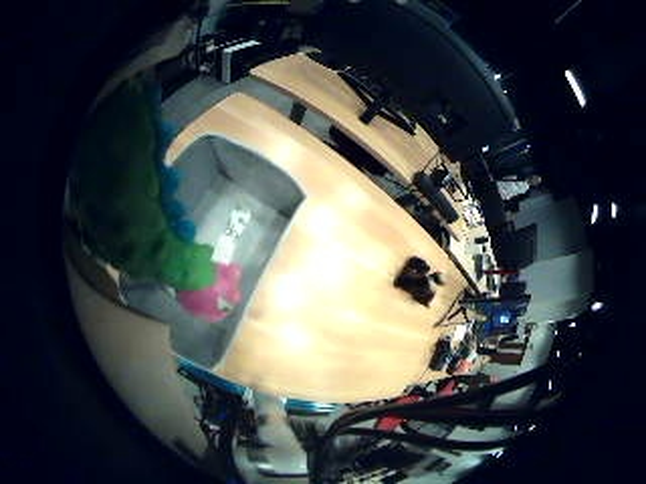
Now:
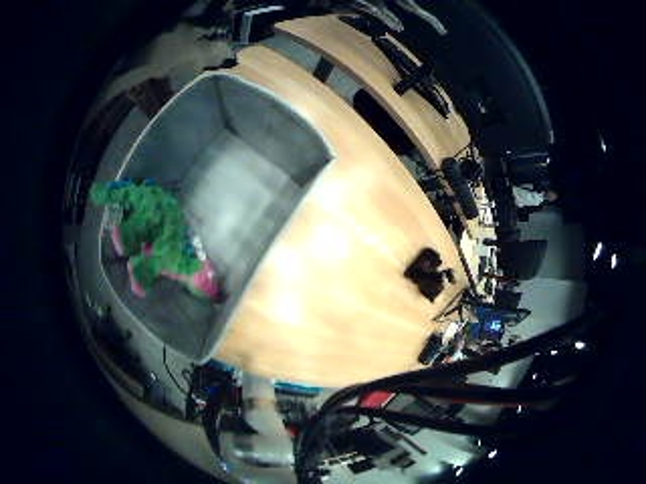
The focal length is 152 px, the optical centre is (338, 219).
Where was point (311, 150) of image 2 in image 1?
[291, 190]
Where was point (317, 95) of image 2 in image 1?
[293, 138]
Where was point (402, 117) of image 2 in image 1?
[370, 144]
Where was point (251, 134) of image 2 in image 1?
[241, 178]
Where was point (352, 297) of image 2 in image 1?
[347, 312]
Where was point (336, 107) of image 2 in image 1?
[310, 147]
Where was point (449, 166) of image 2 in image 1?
[420, 179]
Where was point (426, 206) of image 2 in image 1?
[406, 219]
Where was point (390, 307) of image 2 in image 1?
[387, 318]
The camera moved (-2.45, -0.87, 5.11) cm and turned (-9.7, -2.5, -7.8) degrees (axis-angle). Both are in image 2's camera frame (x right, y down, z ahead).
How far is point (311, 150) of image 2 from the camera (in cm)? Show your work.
In image 1: (291, 190)
Lens distortion: small
With the camera's turn undone = (291, 190) rotated by (9.7, 2.5, 7.8) degrees = (302, 157)
Shift in x = 302 - 311 = -9 px, too small to triangulate
Estimated depth: about 19.7 cm
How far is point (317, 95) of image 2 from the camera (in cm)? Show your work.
In image 1: (293, 138)
Lens distortion: too large to triangulate
Estimated depth: about 33.6 cm
